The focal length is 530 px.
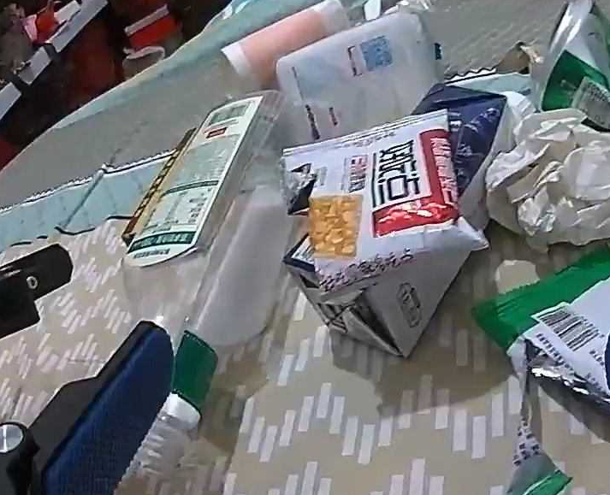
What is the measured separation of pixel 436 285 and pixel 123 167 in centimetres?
36.1

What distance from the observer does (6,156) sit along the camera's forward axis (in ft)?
4.305

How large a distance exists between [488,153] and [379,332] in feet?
0.280

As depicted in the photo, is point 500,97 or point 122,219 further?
point 122,219

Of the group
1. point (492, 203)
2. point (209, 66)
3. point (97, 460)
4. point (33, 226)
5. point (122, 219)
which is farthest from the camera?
point (209, 66)

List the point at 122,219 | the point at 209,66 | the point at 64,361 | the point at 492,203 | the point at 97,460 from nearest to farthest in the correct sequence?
the point at 97,460, the point at 492,203, the point at 64,361, the point at 122,219, the point at 209,66

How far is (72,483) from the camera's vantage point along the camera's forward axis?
75mm

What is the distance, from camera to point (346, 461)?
0.183 metres

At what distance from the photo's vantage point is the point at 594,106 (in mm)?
188

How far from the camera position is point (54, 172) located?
22.36 inches

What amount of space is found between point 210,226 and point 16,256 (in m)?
0.307

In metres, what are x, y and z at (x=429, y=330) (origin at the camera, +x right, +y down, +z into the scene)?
(0.049, 0.034, 0.206)

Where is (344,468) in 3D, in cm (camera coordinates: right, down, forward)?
(1.2, 8.1, 18.1)

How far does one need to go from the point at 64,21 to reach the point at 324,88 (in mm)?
1750

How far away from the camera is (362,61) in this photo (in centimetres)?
27.1

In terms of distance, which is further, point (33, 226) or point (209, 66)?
point (209, 66)

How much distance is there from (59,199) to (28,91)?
1.146 meters

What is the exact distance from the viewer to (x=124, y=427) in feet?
0.309

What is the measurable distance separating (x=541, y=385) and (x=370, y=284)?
71 millimetres

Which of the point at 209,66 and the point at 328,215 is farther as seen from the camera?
the point at 209,66

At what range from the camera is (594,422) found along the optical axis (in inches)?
5.82

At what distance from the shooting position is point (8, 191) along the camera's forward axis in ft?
2.001

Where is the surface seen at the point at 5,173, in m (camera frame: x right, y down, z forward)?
(-0.451, -0.095, 0.692)
